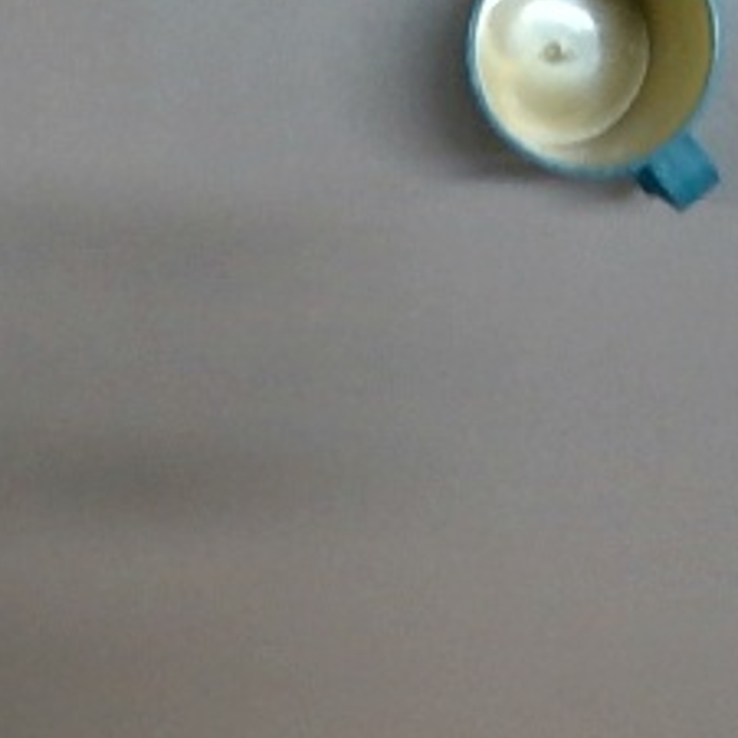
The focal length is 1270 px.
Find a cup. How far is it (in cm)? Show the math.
Pixel: (595, 34)
Edge pixels: (466, 56), (712, 62)
Span in pixels = sqrt((712 - 466)^2 + (62 - 56)^2) = 246 px
Real span ≈ 9.5 cm
Depth = focal length * real span / span in pixels = 1270 * 9.5 / 246 = 49.0 cm
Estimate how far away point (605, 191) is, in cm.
51.8
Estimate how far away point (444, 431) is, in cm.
54.7
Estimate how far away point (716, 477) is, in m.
0.547
